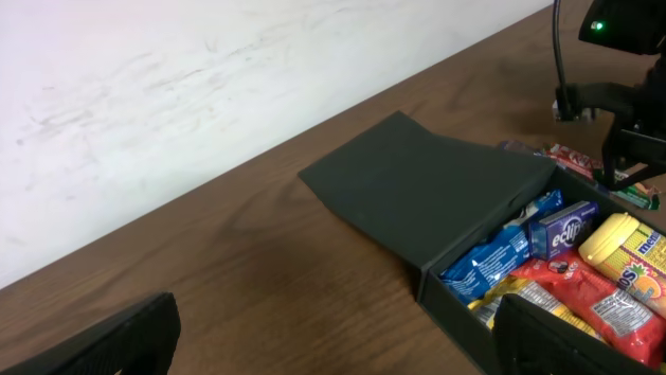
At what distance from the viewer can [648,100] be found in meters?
0.339

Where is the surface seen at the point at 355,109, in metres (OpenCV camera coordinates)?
(0.038, -0.132, 0.587)

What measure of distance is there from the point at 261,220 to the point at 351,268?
141 millimetres

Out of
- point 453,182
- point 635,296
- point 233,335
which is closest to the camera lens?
point 635,296

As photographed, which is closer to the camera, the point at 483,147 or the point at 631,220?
the point at 631,220

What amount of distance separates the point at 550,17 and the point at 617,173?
1.463 feet

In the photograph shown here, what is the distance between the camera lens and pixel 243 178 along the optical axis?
519 millimetres

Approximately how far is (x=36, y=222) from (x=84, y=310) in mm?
133

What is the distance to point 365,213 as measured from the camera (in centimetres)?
42.3

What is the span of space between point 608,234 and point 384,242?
205 millimetres

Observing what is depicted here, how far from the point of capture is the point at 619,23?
1.051ft

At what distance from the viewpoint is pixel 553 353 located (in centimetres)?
7.0

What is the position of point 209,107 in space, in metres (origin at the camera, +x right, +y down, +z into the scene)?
(-0.168, -0.108, 0.465)

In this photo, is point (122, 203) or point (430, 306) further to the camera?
point (122, 203)

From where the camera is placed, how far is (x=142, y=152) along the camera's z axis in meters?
0.454

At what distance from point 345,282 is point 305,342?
7.9 cm

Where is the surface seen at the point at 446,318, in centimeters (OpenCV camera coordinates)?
(11.3, 13.0, 34.0)

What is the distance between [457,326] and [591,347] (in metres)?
0.291

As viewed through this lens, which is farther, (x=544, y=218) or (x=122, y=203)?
(x=122, y=203)

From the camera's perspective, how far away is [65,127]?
38.8 cm

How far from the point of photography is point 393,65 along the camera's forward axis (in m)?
0.596

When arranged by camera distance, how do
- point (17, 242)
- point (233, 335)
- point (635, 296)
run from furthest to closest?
point (17, 242)
point (233, 335)
point (635, 296)

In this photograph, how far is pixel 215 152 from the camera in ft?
1.687
